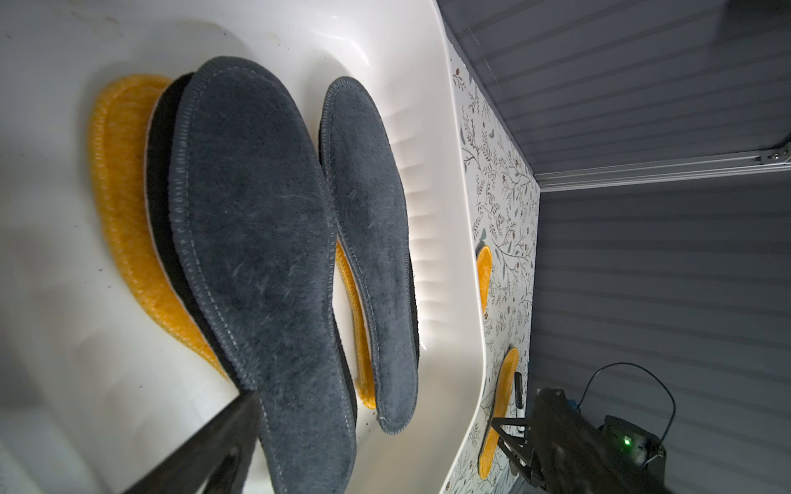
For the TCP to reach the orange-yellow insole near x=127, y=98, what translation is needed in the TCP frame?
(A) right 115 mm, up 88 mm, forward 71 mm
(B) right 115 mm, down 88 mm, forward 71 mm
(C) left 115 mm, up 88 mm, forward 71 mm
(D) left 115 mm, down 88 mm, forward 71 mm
(C)

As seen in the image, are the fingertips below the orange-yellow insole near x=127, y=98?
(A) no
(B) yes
(B)

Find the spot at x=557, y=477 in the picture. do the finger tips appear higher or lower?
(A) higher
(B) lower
(A)

